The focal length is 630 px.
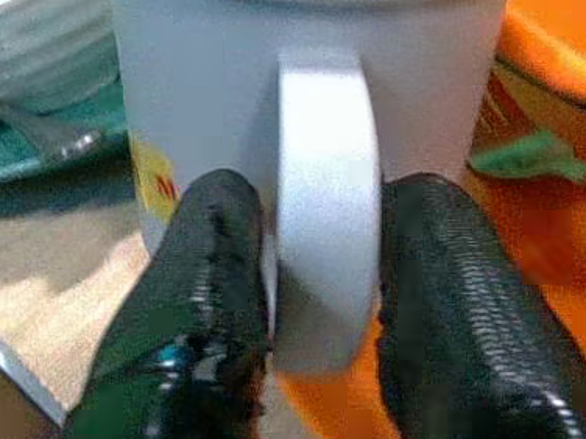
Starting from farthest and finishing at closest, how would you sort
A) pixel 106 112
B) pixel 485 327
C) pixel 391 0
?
1. pixel 106 112
2. pixel 391 0
3. pixel 485 327

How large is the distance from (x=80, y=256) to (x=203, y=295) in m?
0.147

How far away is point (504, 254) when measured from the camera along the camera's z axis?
72 millimetres

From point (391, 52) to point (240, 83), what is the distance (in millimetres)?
25

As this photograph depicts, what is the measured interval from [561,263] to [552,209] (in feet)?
0.058

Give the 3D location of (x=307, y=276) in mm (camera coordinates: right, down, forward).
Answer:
(2, 7, 80)

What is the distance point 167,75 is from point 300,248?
0.049 metres

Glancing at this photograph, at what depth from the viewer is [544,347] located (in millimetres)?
61

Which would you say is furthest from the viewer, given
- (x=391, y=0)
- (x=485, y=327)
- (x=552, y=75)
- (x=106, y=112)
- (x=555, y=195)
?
(x=106, y=112)

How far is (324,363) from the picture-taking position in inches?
3.50

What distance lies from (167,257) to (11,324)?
13.6cm

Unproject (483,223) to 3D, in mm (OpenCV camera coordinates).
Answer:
(23, 0, 76)

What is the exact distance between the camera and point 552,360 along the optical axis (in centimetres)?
6.0

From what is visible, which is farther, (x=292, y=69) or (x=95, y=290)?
(x=95, y=290)

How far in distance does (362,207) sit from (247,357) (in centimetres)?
2.4

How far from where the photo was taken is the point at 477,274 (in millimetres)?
67

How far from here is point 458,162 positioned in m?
0.139

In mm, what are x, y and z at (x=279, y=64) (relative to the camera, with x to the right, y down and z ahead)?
(-2, -24, 94)

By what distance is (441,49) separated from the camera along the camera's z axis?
102 mm

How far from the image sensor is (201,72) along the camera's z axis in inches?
4.08

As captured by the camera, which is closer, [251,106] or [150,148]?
[251,106]

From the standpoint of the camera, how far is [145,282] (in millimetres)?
72

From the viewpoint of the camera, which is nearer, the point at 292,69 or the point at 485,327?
the point at 485,327
